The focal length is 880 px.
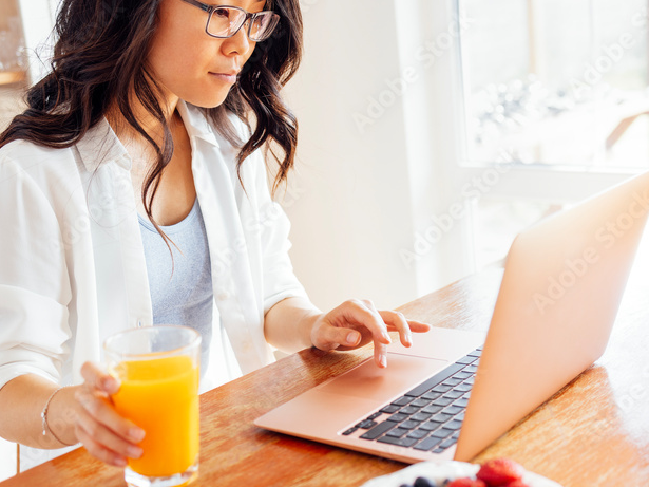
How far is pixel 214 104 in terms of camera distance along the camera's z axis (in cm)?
134

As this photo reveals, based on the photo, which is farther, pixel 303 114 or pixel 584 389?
pixel 303 114

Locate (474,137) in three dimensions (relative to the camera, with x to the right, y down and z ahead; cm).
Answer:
(41, -29, 241)

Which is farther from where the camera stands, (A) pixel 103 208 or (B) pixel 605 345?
(A) pixel 103 208

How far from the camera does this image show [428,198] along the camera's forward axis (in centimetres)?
247

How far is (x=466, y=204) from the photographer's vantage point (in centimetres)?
247

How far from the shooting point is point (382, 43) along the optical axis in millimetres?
2348

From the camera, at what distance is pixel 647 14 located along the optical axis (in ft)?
6.55

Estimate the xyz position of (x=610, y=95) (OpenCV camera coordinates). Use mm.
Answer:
(693, -358, 2118)

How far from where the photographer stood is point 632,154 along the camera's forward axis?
212 centimetres

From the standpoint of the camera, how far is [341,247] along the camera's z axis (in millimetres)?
2629

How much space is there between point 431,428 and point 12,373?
0.52 m

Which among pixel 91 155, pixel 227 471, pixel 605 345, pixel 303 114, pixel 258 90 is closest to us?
pixel 227 471

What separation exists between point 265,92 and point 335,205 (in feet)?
3.49

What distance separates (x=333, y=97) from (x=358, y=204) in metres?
0.31

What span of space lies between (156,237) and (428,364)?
0.53 m

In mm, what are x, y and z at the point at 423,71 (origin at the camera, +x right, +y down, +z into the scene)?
(269, -466, 2380)

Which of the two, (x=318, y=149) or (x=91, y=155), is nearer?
(x=91, y=155)

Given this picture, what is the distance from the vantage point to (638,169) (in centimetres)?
212

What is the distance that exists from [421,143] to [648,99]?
0.61 m

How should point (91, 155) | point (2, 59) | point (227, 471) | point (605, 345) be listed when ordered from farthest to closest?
1. point (2, 59)
2. point (91, 155)
3. point (605, 345)
4. point (227, 471)

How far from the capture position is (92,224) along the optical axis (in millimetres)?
1309

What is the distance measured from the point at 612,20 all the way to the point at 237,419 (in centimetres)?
152
